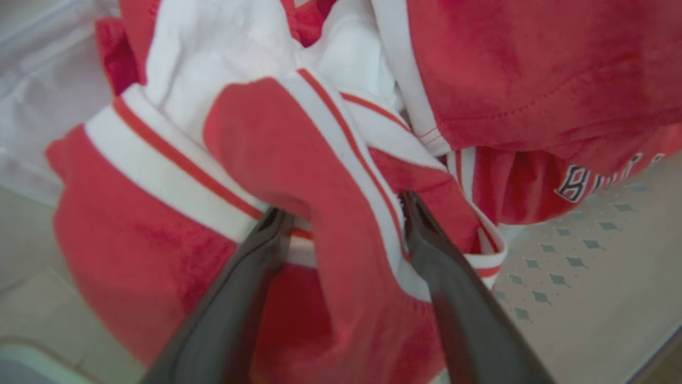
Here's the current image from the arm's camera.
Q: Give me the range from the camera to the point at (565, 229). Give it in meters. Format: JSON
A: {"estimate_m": 0.147}
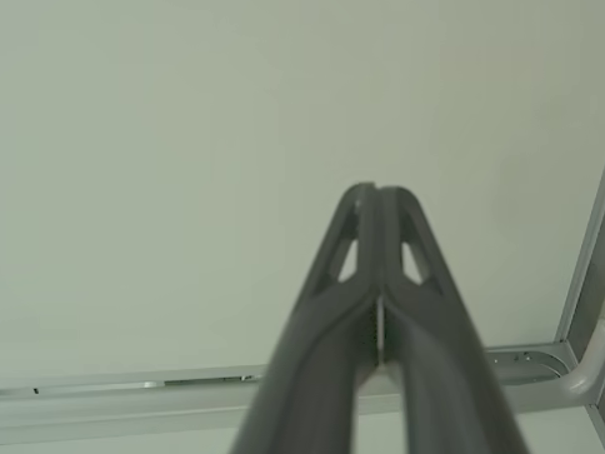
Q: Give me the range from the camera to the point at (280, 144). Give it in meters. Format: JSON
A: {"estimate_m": 0.762}
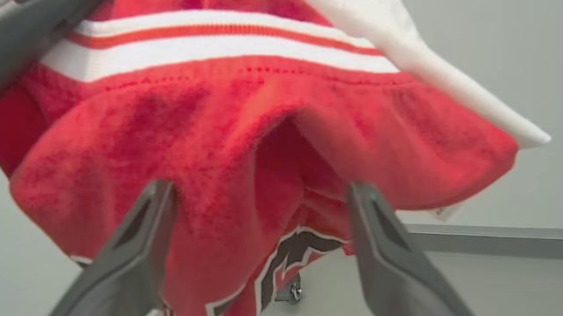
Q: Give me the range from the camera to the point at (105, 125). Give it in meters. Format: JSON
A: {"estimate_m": 0.113}
